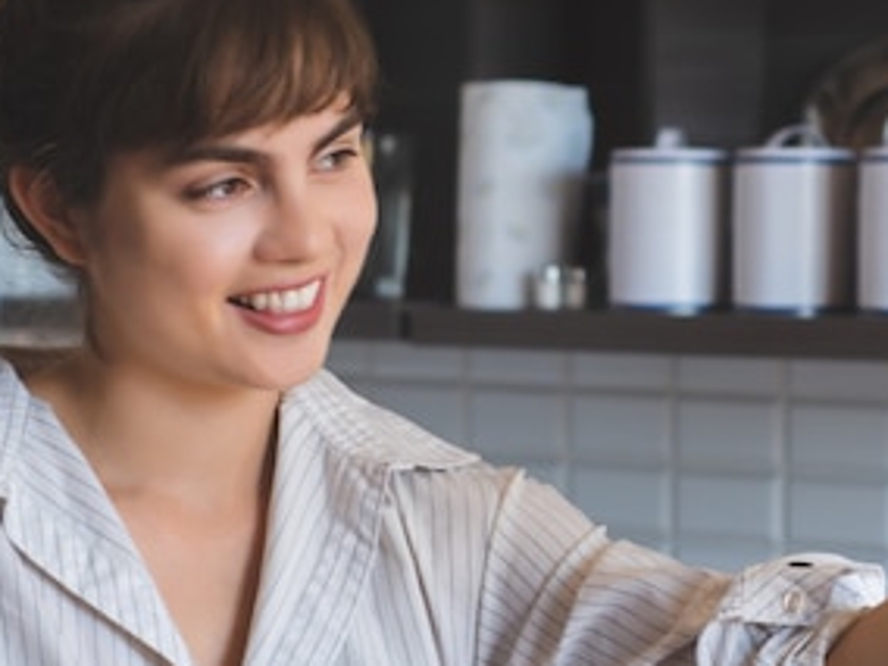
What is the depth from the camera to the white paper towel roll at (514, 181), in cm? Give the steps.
Edge pixels: (526, 80), (520, 310)
True span across the line of sight ~ 22.1 cm
Span in the image = sqrt((526 - 520)**2 + (310 - 80)**2) = 230 px
Focal length ~ 3140 px
Depth = focal length * true span / span in the image = 3140 * 22.1 / 230 = 301.7 cm
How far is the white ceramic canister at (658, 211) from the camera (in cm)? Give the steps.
Edge pixels: (666, 129), (663, 311)
True span across the line of sight ~ 16.7 cm
Span in the image = sqrt((666 - 663)**2 + (311 - 129)**2) = 182 px
Depth = focal length * true span / span in the image = 3140 * 16.7 / 182 = 288.1 cm
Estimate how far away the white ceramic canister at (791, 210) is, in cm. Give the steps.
Edge pixels: (791, 127), (791, 314)
True span across the line of sight ~ 16.7 cm
Span in the image = 314 - 127 = 187 px
Depth = focal length * true span / span in the image = 3140 * 16.7 / 187 = 280.4 cm
